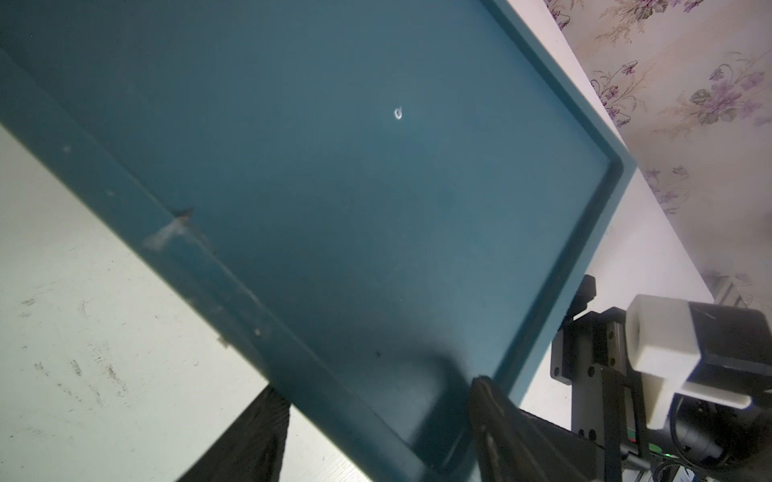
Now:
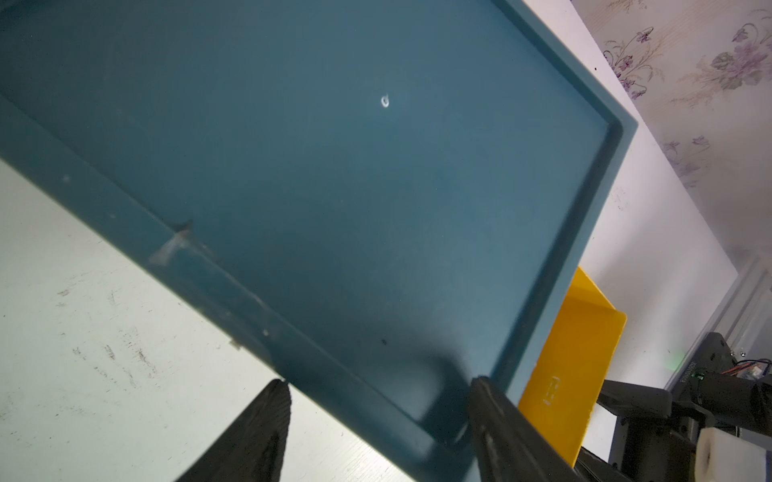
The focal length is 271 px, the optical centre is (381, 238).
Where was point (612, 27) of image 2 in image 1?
[599, 58]
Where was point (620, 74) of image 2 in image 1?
[606, 102]
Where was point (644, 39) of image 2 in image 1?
[629, 71]
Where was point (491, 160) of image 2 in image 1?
[486, 192]
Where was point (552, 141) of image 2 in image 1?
[547, 175]
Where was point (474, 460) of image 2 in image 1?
moved
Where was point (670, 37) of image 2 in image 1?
[653, 71]
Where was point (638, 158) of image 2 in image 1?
hidden
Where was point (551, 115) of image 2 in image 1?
[545, 149]
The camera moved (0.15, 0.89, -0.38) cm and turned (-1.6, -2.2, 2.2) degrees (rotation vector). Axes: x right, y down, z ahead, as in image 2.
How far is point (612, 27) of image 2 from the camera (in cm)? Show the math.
Same point in image 1: (599, 58)
Lens distortion: small, but non-square pixels can throw off triangulation
Depth by eye ≈ 54.4 cm
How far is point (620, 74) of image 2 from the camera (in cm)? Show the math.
Same point in image 1: (606, 102)
Lens distortion: small, but non-square pixels can throw off triangulation
Depth by eye ≈ 56.9 cm
